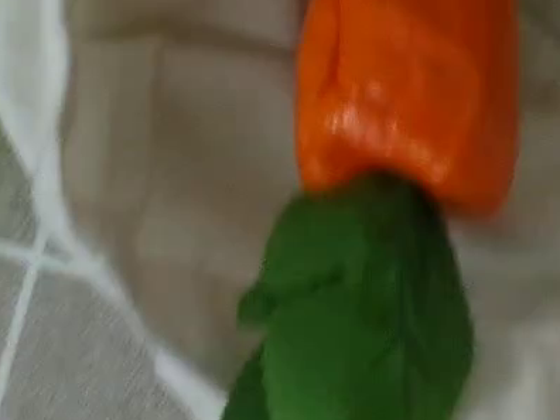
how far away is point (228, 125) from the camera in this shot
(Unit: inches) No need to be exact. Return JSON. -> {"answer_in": 9}
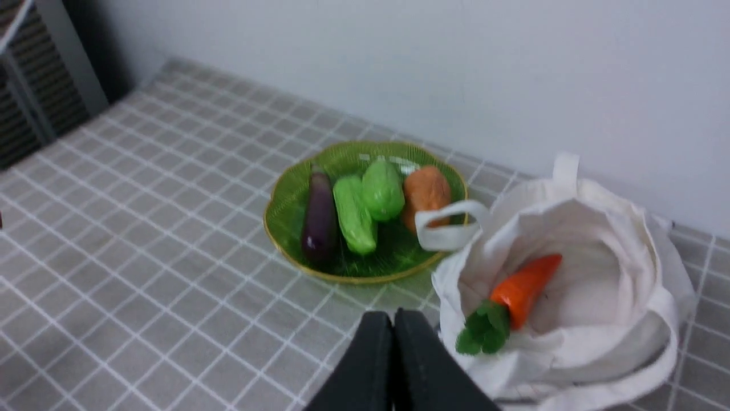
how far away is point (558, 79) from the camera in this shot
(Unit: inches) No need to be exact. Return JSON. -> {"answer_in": 23}
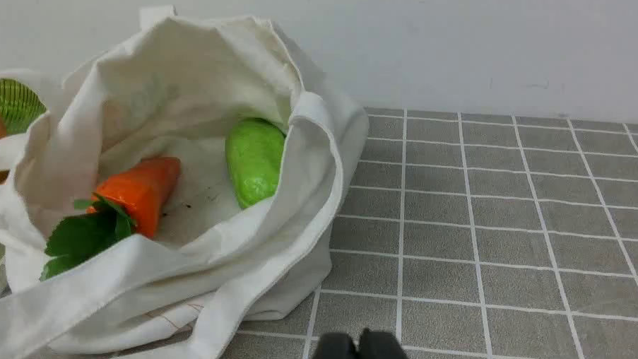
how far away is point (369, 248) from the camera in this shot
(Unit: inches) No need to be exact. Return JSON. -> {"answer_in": 15}
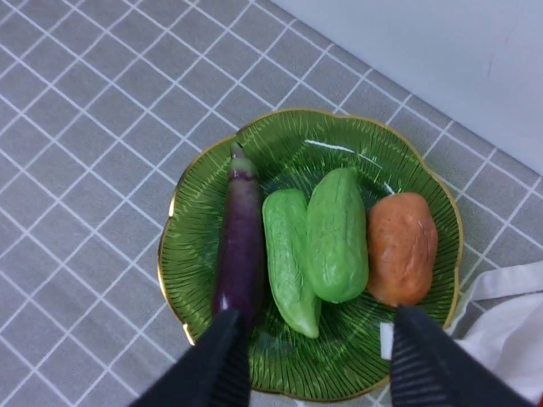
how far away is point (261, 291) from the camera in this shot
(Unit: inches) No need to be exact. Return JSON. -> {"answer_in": 15}
